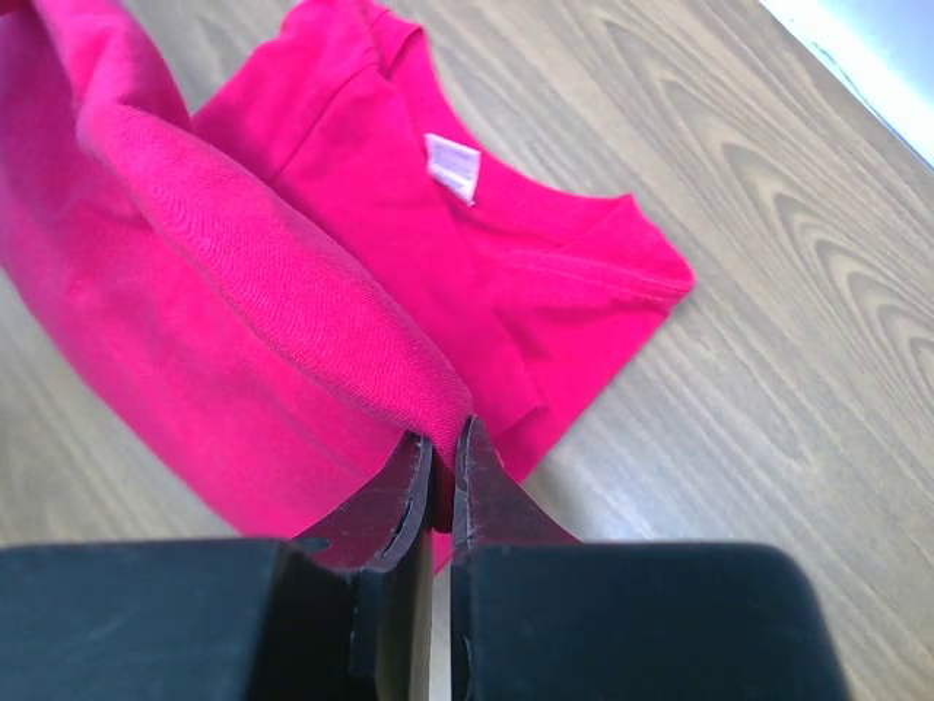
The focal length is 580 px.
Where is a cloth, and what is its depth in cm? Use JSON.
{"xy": [254, 269], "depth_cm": 13.2}
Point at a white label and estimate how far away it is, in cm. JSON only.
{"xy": [453, 161], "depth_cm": 28.7}
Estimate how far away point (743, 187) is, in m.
0.28
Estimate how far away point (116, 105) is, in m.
0.15
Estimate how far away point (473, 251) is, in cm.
28.5
